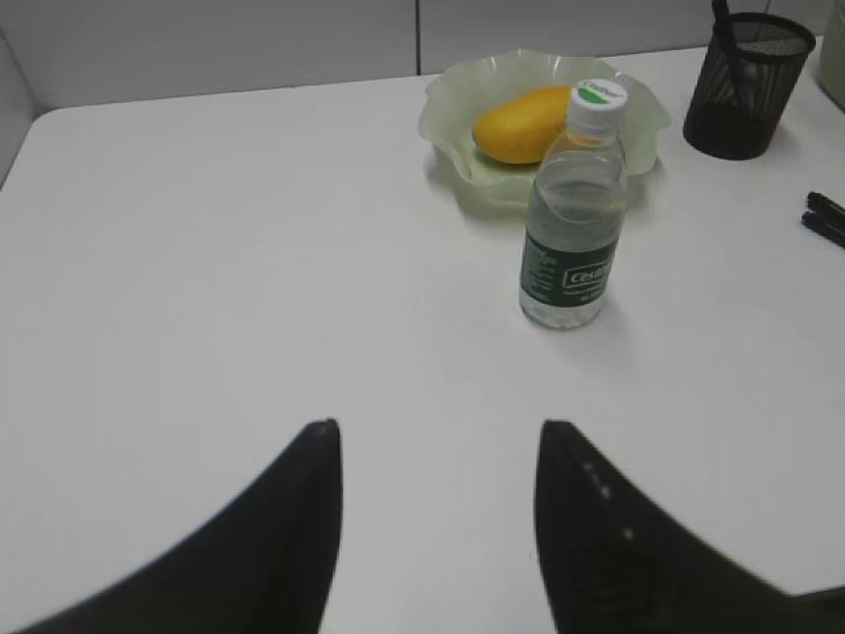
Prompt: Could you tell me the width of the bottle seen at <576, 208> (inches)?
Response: 2.2 inches.

